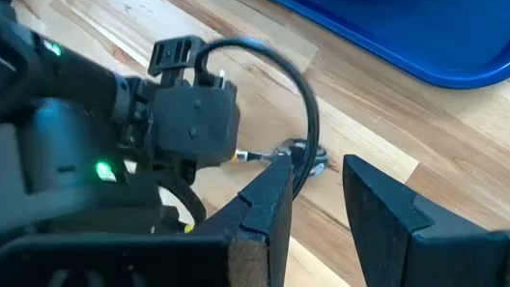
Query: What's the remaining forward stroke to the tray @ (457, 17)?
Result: 0.209 metres.
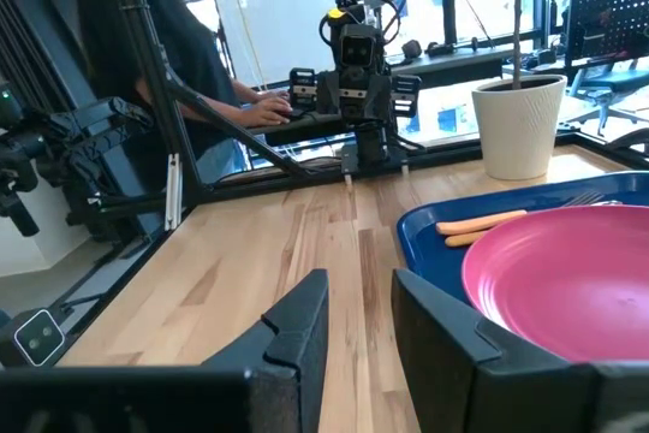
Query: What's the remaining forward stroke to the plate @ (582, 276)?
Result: 0.215 metres.
